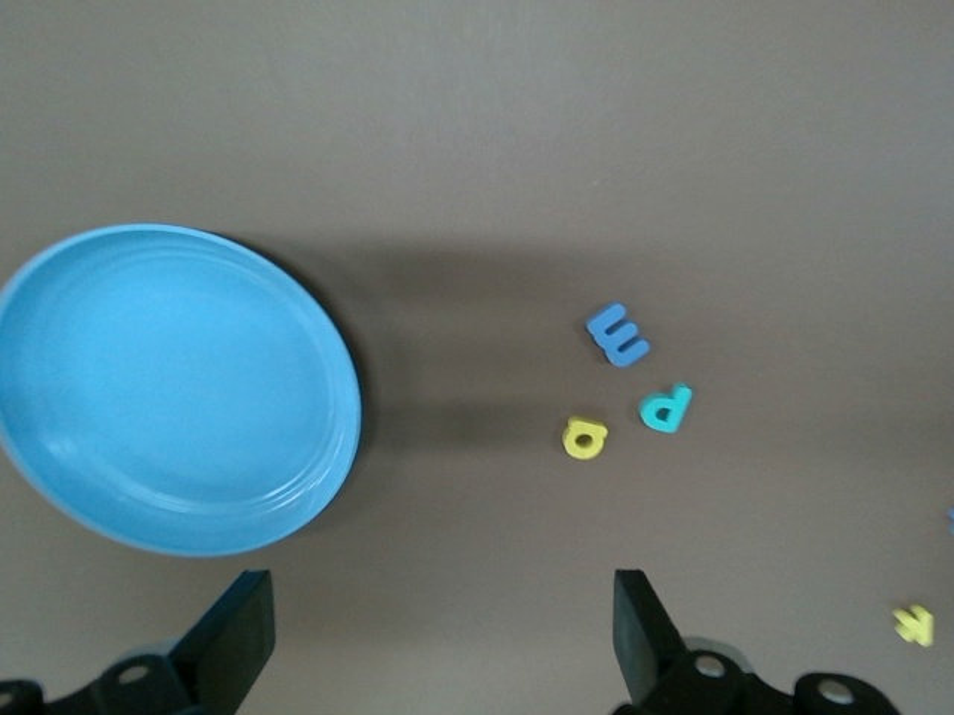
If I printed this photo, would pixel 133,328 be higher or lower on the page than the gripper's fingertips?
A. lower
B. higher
B

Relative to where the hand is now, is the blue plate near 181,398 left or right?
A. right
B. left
B

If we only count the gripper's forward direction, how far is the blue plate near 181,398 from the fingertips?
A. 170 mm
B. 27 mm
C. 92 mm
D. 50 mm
A

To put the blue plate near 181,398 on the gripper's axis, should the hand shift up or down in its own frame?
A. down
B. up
B

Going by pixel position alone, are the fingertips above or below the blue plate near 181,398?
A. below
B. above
A

